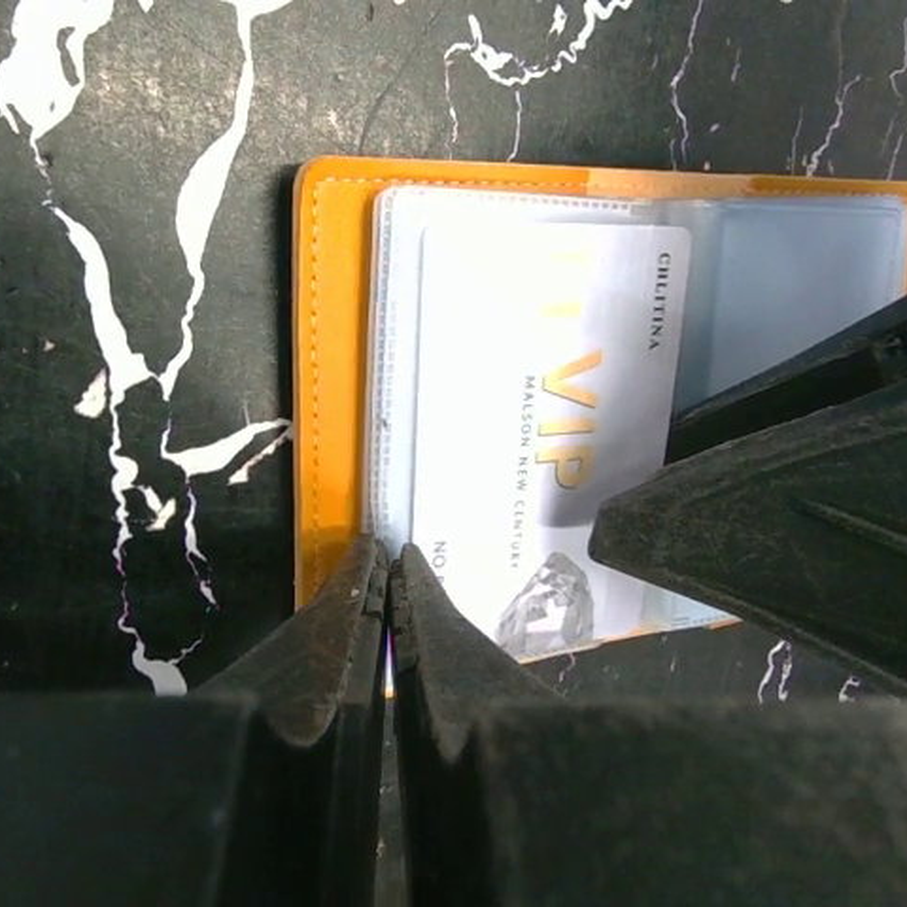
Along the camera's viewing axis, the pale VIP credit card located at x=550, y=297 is 14.7 cm out.
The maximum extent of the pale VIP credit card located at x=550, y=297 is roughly 8.5 cm.
